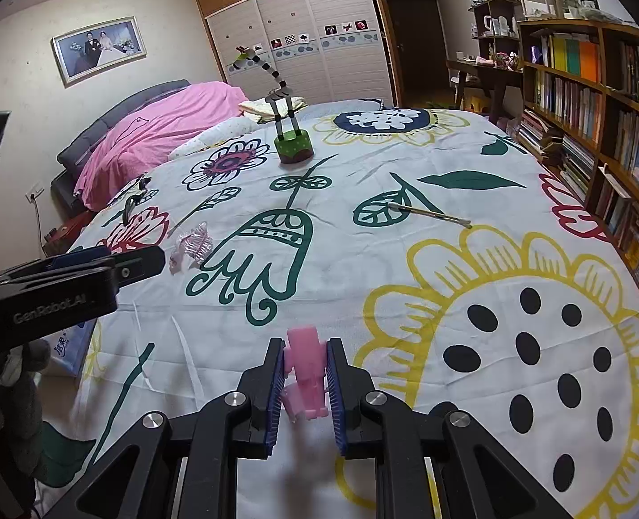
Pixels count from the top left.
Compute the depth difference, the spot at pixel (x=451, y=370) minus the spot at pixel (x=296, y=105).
about -208.3 centimetres
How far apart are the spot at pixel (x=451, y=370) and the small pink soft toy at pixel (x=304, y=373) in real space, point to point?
about 7.6 centimetres
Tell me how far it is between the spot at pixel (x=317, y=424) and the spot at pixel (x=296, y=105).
about 256.4 centimetres
